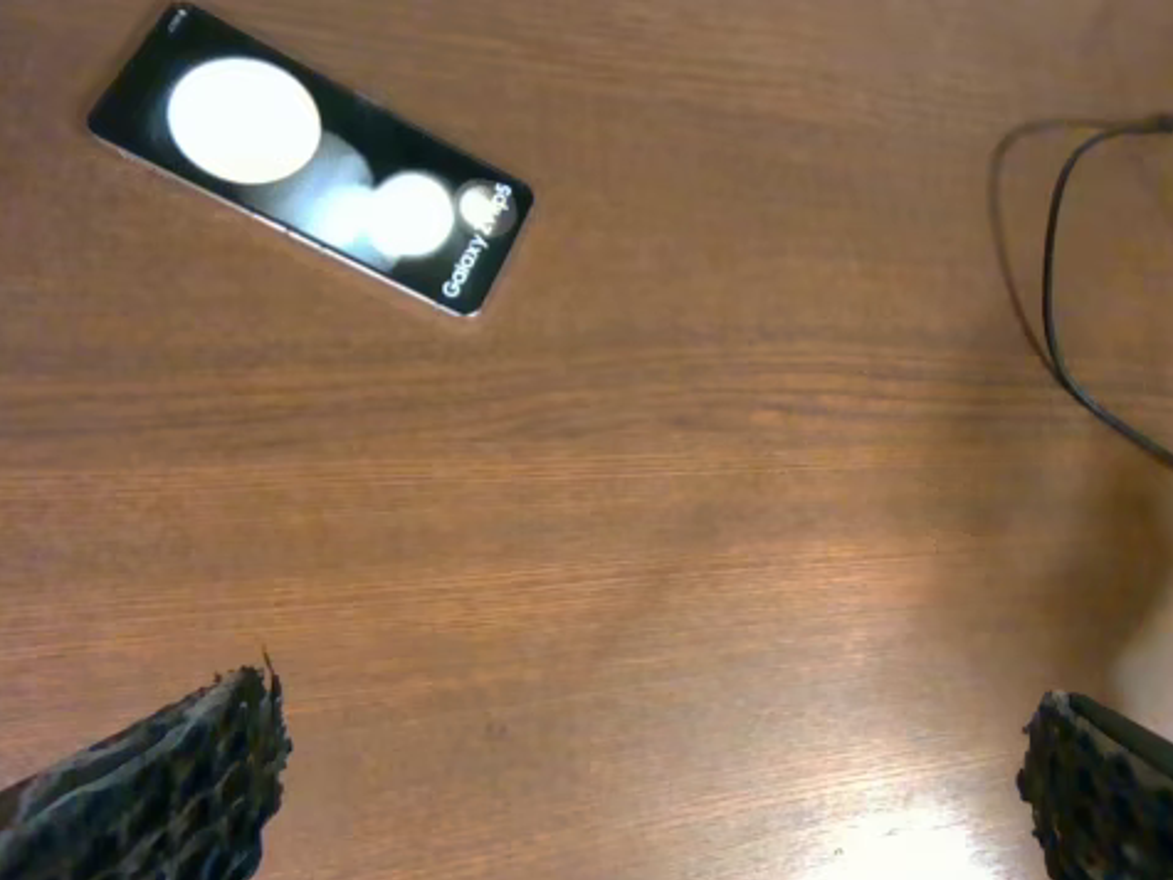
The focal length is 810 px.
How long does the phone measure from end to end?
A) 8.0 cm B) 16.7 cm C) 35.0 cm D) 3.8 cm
B
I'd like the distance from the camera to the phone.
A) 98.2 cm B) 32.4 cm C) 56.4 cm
B
